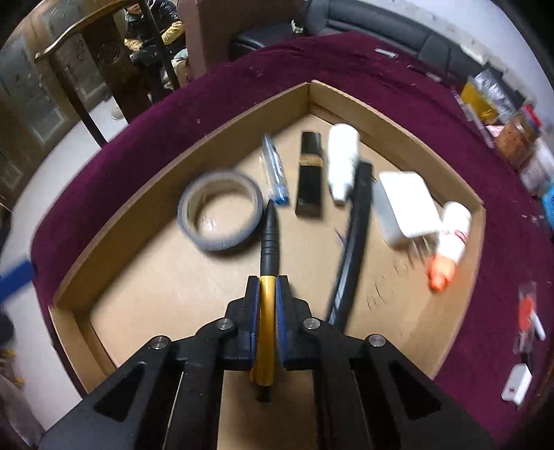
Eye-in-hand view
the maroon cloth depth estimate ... 172 millimetres
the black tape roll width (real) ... 55 millimetres
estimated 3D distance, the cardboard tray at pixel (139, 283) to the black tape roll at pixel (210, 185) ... 88 millimetres
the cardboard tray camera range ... 129 millimetres
